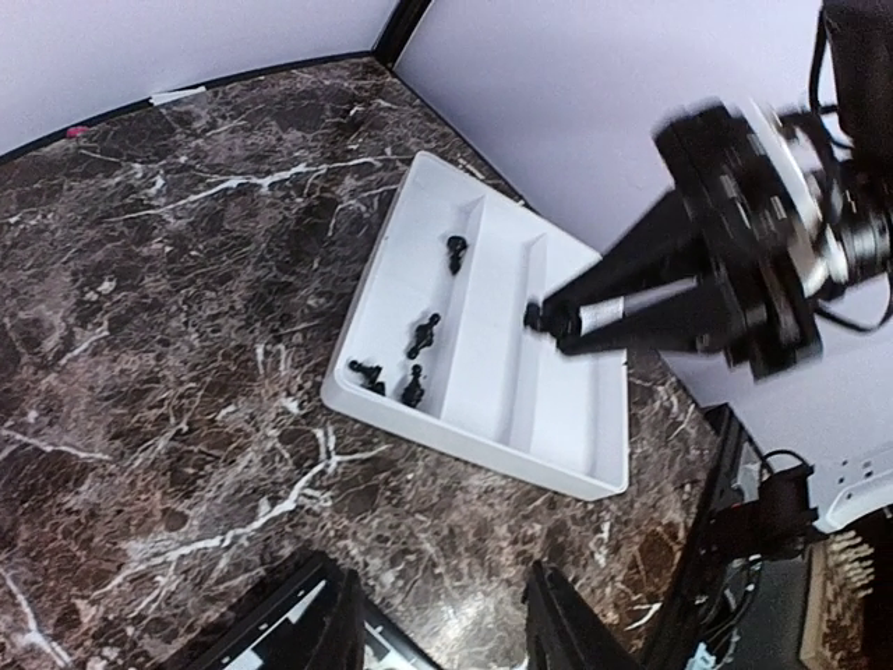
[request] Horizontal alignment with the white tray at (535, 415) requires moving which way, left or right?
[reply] right
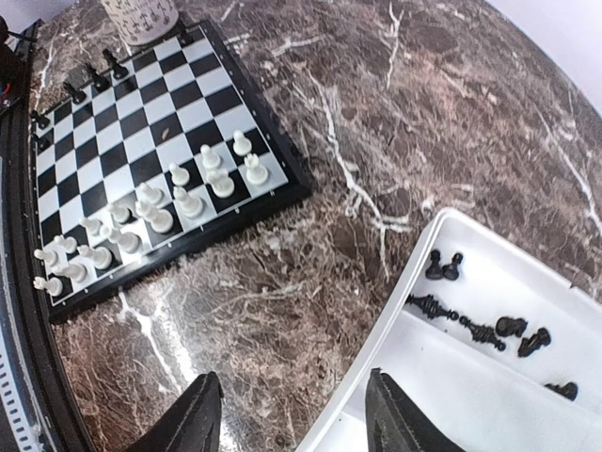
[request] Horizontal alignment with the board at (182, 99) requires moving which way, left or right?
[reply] left
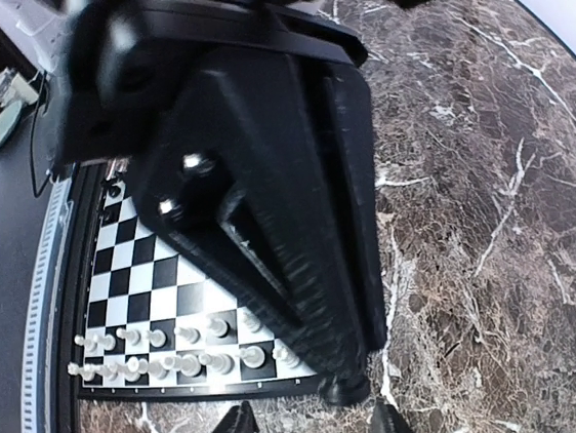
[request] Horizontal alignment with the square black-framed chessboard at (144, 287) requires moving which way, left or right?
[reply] left
